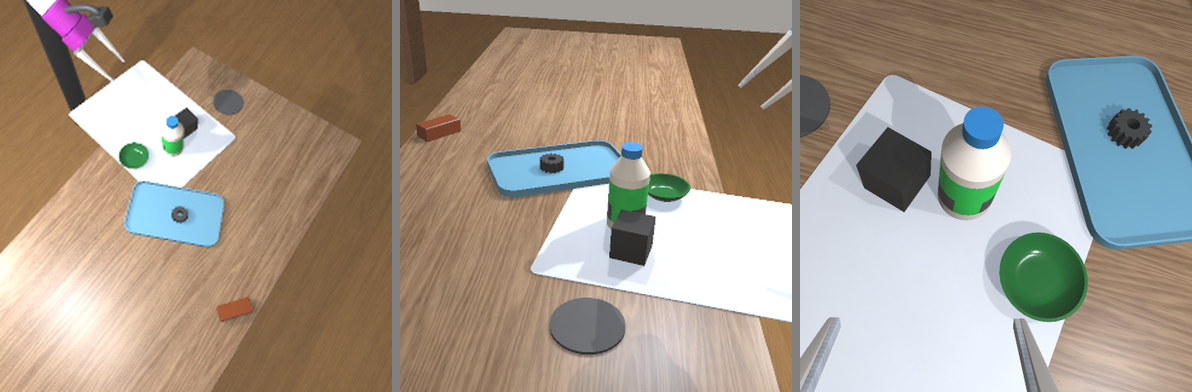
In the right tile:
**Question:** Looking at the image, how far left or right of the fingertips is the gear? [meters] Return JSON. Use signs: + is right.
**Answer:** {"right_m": 0.203}

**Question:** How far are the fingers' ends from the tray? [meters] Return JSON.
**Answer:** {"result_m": 0.352}

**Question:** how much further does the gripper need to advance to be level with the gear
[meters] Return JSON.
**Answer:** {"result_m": 0.302}

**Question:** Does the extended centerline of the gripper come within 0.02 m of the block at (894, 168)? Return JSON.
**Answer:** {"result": false}

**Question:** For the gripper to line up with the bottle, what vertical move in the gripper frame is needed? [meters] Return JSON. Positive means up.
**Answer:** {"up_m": 0.011}

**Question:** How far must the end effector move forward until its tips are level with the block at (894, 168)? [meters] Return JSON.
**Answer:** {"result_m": 0.219}

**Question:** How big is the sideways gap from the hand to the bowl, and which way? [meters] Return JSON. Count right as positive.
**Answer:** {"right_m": 0.099}

